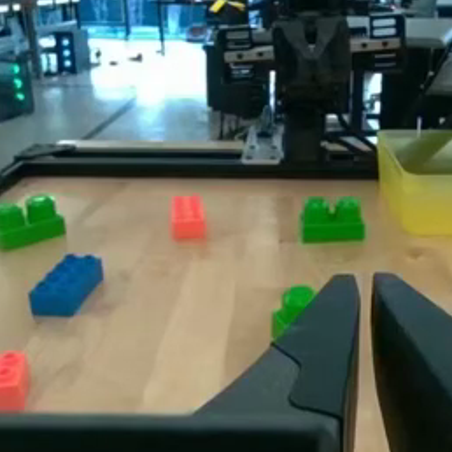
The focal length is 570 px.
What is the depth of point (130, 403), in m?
0.341
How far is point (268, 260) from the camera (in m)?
0.523
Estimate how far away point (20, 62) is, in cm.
425.3
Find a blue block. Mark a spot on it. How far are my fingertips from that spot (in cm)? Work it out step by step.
Where the fingertips would meet: pixel (362, 307), depth ≈ 11.0 cm
Blue block: pixel (69, 282), depth ≈ 44.1 cm
Ahead = object depth - fingertip depth = 44.1 - 11.0 = 33.1 cm
Right of the fingertips ≈ -19.7 cm
Down from the fingertips ≈ 3.9 cm
Straight-line distance = √(ahead² + right² + down²) = √(33.1² + (-19.7)² + 3.9²) = 38.7 cm
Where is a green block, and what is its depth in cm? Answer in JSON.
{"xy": [18, 230], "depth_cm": 53.4}
